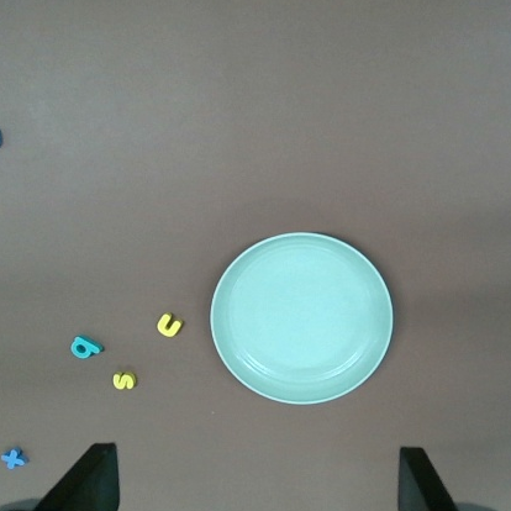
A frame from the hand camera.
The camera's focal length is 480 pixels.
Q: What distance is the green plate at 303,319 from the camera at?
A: Roughly 54.1 cm.
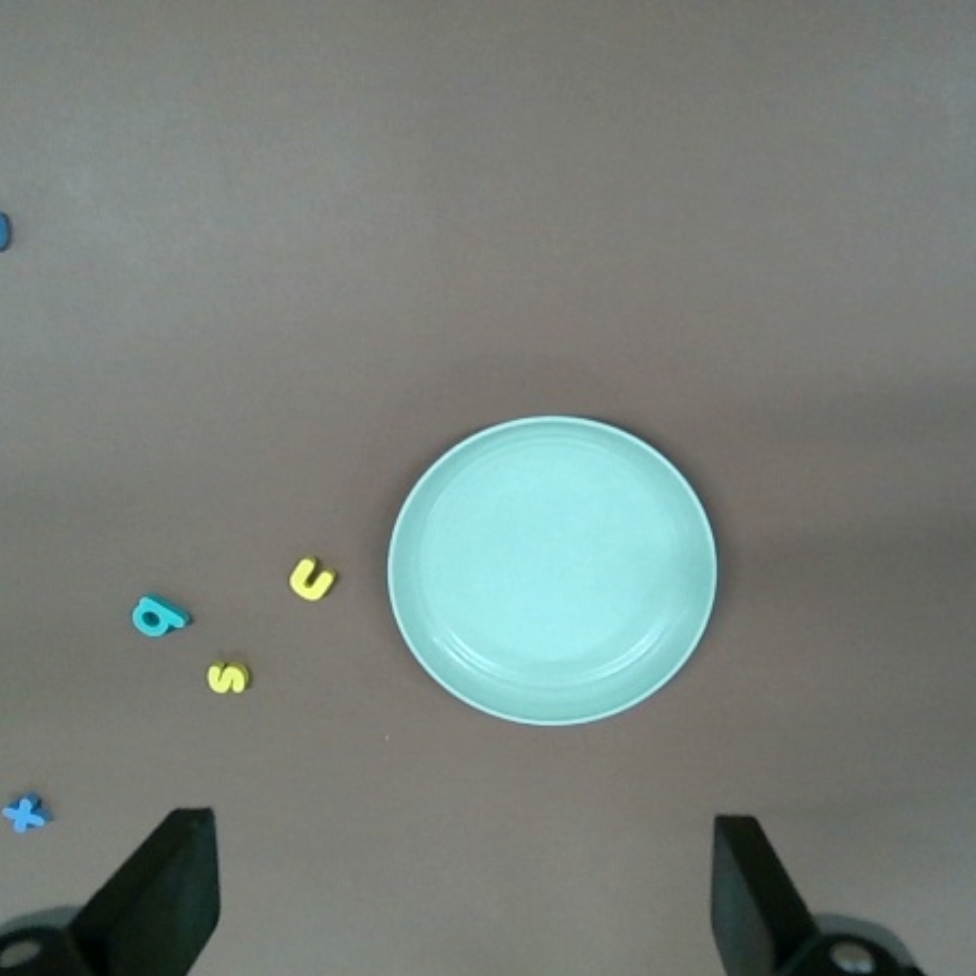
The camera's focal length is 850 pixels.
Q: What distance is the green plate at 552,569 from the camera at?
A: Roughly 53.0 cm.
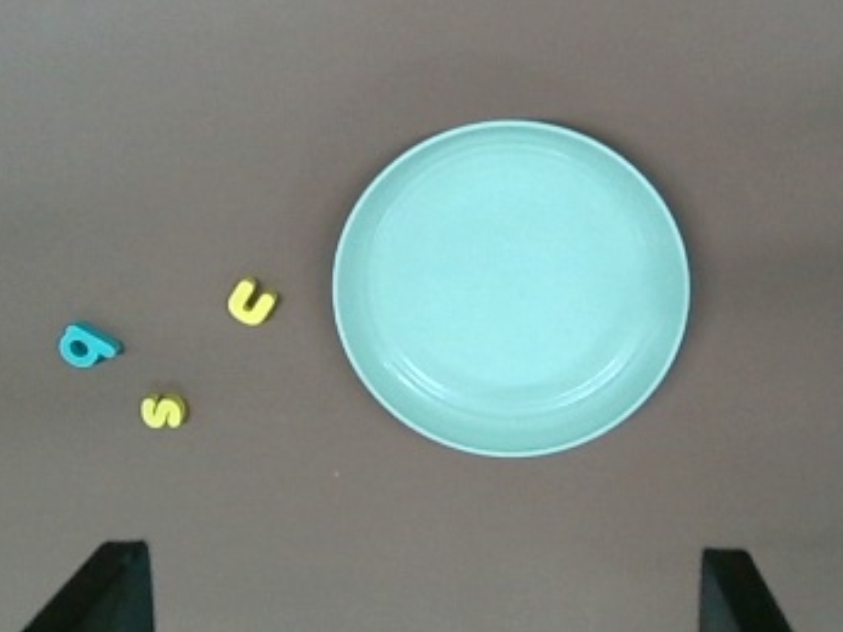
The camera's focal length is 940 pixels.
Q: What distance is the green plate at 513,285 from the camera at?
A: Roughly 54.4 cm.
